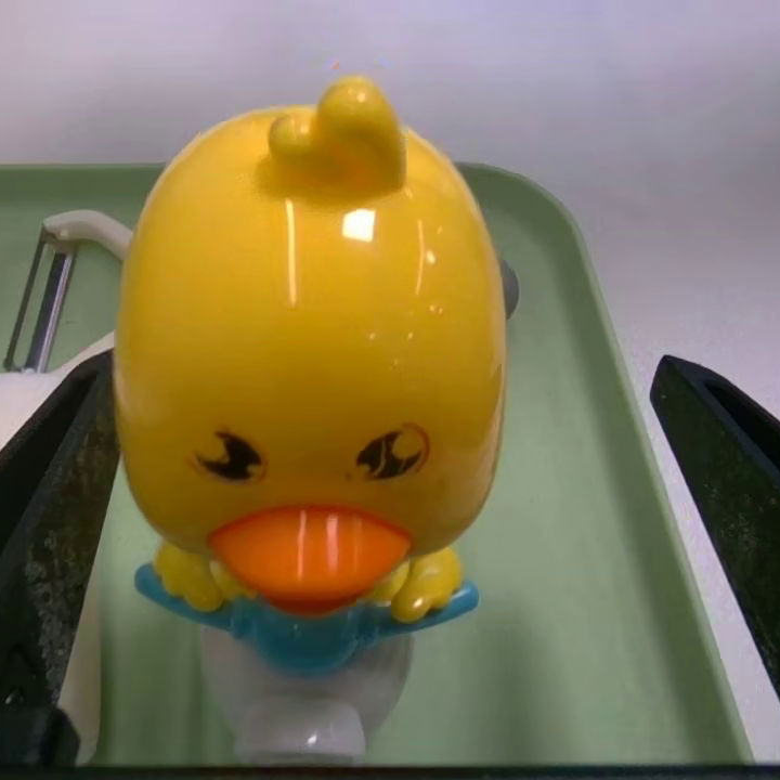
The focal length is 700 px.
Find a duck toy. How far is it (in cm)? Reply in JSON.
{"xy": [308, 380], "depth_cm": 6.5}
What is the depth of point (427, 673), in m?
0.155
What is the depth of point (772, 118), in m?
0.273
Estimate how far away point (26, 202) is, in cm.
23.2
